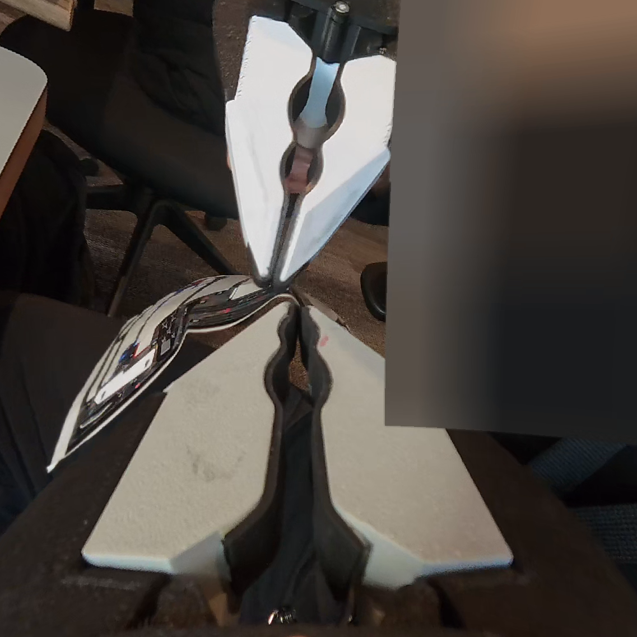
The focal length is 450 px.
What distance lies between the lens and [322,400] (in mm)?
103

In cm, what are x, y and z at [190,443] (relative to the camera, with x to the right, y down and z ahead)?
(-2.4, 2.3, 8.1)

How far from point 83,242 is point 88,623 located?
76.7 cm

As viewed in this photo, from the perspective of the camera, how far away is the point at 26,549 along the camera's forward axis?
0.061m

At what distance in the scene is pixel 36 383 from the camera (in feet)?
1.034

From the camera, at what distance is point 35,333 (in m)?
0.335

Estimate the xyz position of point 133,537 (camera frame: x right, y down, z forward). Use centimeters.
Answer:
(-2.8, 3.3, 6.4)

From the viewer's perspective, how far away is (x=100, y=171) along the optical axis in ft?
4.354

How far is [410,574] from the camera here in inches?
2.43

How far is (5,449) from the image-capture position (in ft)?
1.003

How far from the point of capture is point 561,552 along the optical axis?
0.211 feet

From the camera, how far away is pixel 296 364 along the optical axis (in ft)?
2.825

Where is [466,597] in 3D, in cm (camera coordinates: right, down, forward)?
(2.0, 3.7, 5.8)
